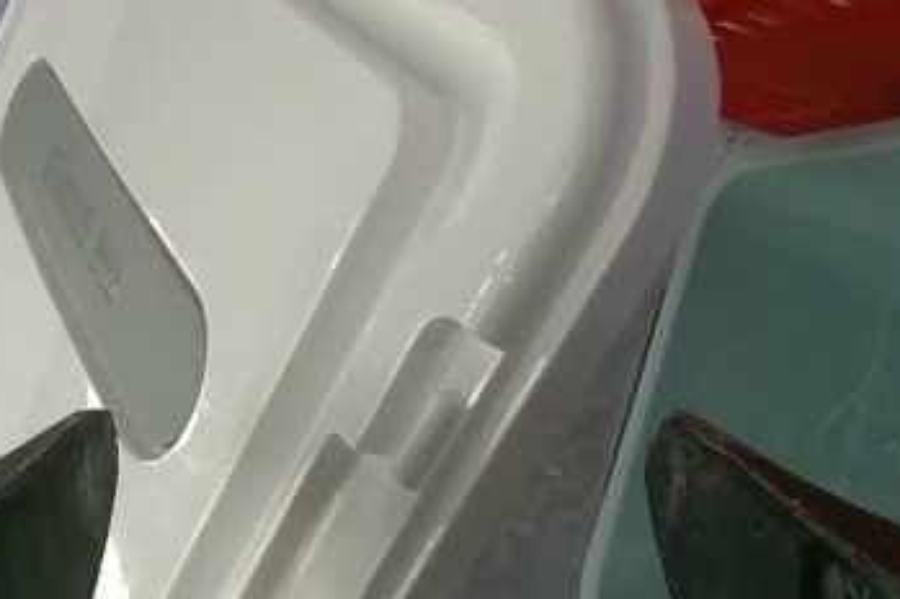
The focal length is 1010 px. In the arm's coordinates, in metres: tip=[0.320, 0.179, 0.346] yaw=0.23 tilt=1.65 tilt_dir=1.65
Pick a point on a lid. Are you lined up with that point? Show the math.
Lid: pixel (326, 156)
Spot straight below the gripper: (389, 436)
Gap right in the picture ≈ 0.011 m (measured in the arm's xy plane; from this camera angle, the point appears left of the landing spot)
Gap up in the picture ≈ 0.048 m
Picture right, in the arm's axes = (cos(yaw), sin(yaw)) = (cos(0.23), sin(0.23)) = (0.974, 0.228)
Picture up, in the arm's axes = (-sin(yaw), cos(yaw)) = (-0.228, 0.974)
Move = gap right * picture right + gap up * picture up = 0.011 * (0.974, 0.228) + 0.048 * (-0.228, 0.974) = (0.000, 0.049) m
Goal = tip + move = (0.320, 0.179) + (0.000, 0.049) = (0.320, 0.228) m
Length of the move = sqrt(0.000^2 + 0.049^2) = 0.049 m
Lined up (within 0.02 m)? 0.049 >= 0.02, so no
